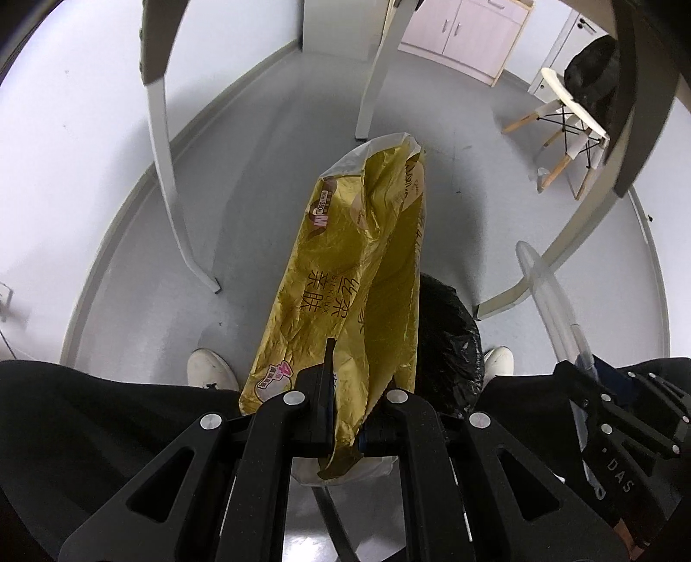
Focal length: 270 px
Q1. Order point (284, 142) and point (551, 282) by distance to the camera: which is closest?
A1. point (551, 282)

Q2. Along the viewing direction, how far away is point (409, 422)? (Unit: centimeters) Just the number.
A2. 6.6

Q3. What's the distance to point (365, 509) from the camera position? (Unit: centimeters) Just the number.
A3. 43.9

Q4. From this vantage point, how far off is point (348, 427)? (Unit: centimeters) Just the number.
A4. 7.3

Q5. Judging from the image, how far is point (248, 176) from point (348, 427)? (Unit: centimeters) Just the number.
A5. 77.5

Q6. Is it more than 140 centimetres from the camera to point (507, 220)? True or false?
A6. False.

